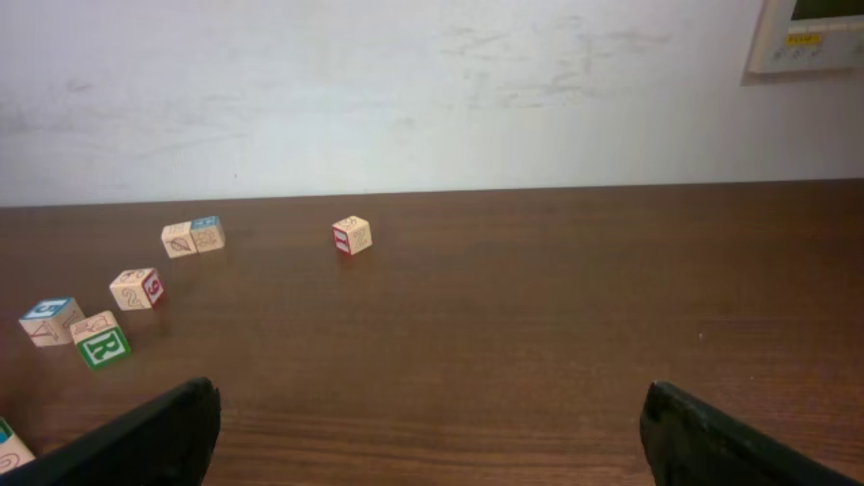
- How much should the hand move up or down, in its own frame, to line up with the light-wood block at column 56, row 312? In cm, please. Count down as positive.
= 14.4
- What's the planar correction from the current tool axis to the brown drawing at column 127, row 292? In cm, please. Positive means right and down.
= (-29.2, 14.7)
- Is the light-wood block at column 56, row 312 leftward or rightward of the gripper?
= left
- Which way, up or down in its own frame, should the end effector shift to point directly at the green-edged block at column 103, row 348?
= down
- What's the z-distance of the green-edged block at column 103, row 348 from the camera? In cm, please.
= 35.9
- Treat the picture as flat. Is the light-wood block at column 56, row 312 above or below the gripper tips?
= above
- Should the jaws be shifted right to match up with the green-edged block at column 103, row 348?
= nope
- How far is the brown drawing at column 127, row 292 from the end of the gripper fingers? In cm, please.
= 43.4
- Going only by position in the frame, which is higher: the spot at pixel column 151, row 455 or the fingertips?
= the fingertips
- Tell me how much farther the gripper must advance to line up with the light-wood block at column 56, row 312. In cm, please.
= 24.7
